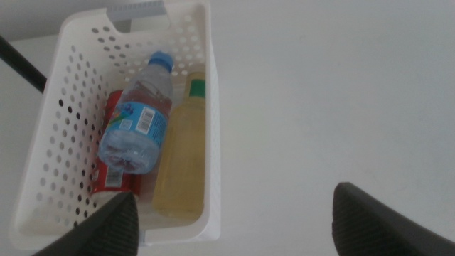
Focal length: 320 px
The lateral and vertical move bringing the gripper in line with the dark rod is 24 cm left and 1 cm up.
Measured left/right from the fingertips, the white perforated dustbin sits 19 cm left.
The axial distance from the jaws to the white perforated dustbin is 21 cm.
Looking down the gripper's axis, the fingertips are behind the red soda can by 24 cm.
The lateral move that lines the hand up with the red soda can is 14 cm left.
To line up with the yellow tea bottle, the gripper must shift left.
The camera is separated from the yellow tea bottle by 38 cm.
